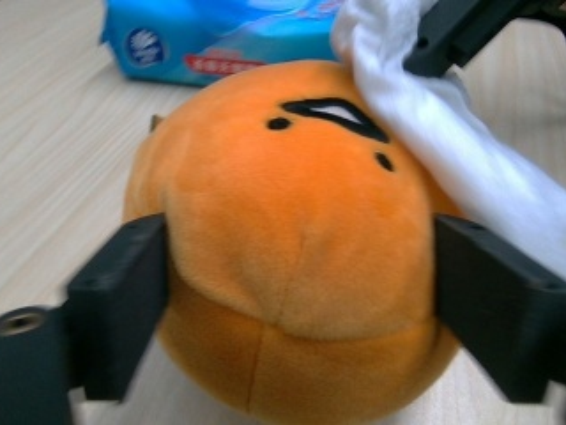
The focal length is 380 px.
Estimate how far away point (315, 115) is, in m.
0.09
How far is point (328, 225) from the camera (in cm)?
7.6
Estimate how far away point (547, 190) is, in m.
0.10
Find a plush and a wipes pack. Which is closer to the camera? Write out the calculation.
Plush: at (298, 199), depth: about 7.7 cm
Wipes pack: at (186, 41), depth: about 26.8 cm
Compare the depths: 7.7 < 26.8
Closer: plush
